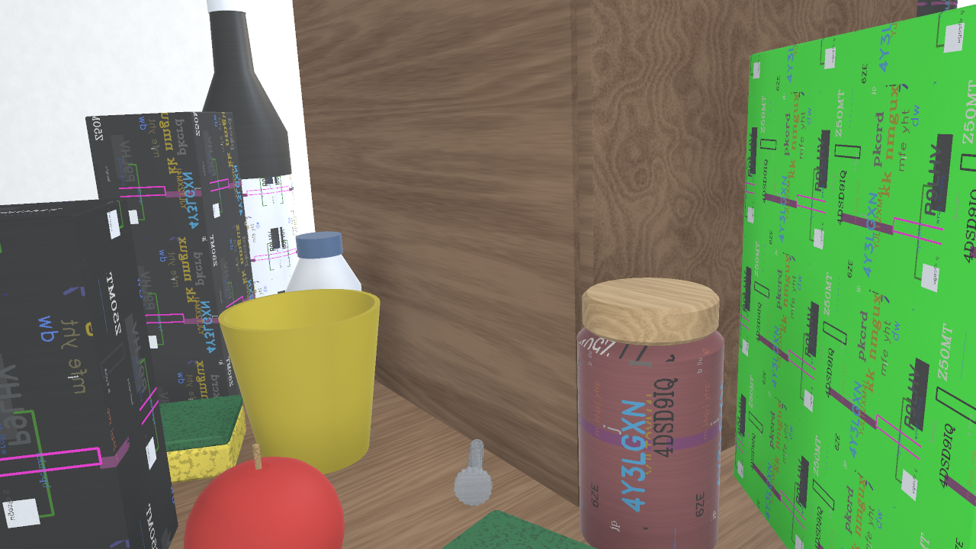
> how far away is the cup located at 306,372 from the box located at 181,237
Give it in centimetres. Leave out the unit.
16.4
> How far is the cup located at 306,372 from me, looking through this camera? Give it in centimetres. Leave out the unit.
36.6
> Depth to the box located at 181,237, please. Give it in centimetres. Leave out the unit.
46.3
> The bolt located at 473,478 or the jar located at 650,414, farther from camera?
bolt
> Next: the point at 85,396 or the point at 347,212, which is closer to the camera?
point at 85,396
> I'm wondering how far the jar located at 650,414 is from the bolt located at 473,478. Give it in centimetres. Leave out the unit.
11.3
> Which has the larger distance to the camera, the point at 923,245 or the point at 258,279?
point at 258,279
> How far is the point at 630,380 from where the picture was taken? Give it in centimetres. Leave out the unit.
27.3
